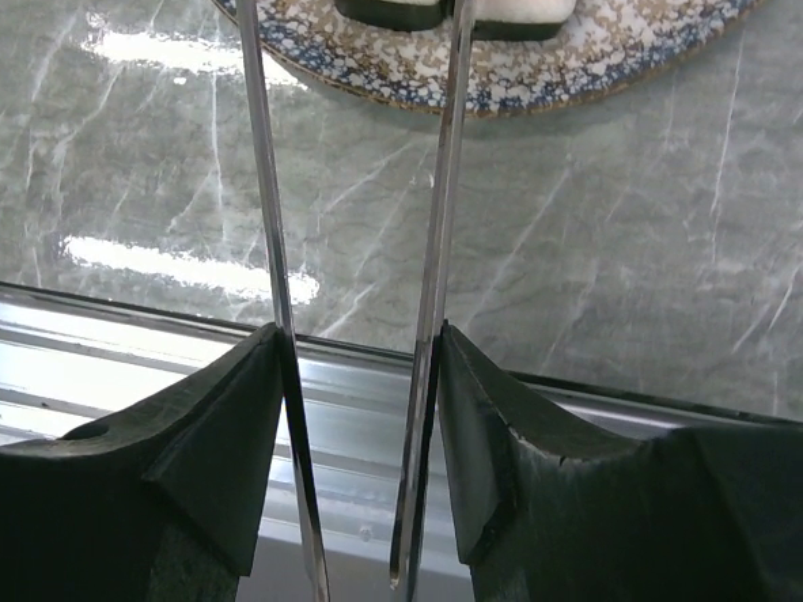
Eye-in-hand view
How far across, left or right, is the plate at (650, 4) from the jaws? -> Right 0.103 m
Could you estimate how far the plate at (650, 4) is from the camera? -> Approx. 0.192 m
